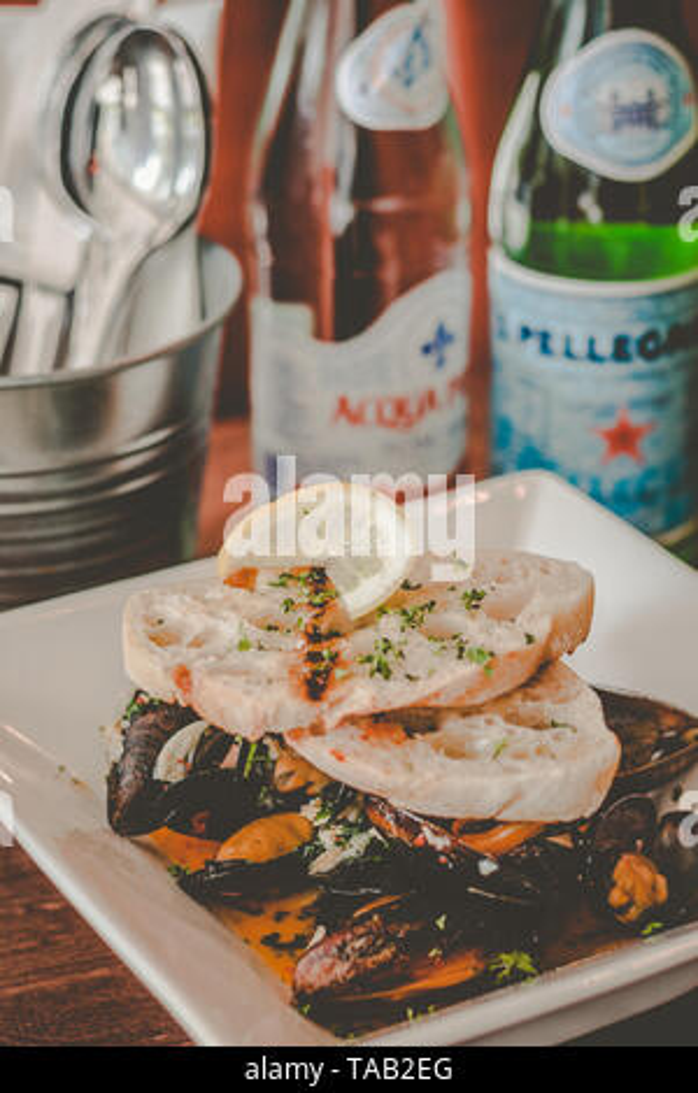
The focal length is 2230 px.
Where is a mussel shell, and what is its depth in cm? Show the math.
Position in the image: (452, 861)
Opposite edges: (368, 815), (540, 905)
Apparent size = √((540 − 368)² + (905 − 815)²) = 194 px
Actual size ≈ 4.7 cm
Depth = focal length × actual size / apparent size = 2230 × 4.7 / 194 = 54.0 cm
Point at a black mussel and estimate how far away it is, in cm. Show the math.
Position in the image: (406, 952)
Opposite edges: (296, 973), (526, 929)
Apparent size = √((526 − 296)² + (973 − 929)²) = 234 px
Actual size ≈ 5.6 cm
Depth = focal length × actual size / apparent size = 2230 × 5.6 / 234 = 53.4 cm
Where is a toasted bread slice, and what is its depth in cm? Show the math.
Position in the image: (347, 663)
Opposite edges: (129, 663), (589, 622)
Apparent size = √((589 − 129)² + (663 − 622)²) = 462 px
Actual size ≈ 12.0 cm
Depth = focal length × actual size / apparent size = 2230 × 12.0 / 462 = 57.9 cm
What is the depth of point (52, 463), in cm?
68.4
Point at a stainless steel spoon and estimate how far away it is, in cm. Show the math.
Position in the image: (131, 166)
Opposite edges: (94, 366), (157, 29)
Apparent size = √((157 − 94)² + (366 − 29)²) = 343 px
Actual size ≈ 11.4 cm
Depth = focal length × actual size / apparent size = 2230 × 11.4 / 343 = 74.1 cm
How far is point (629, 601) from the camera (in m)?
0.642
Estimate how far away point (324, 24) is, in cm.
79.6
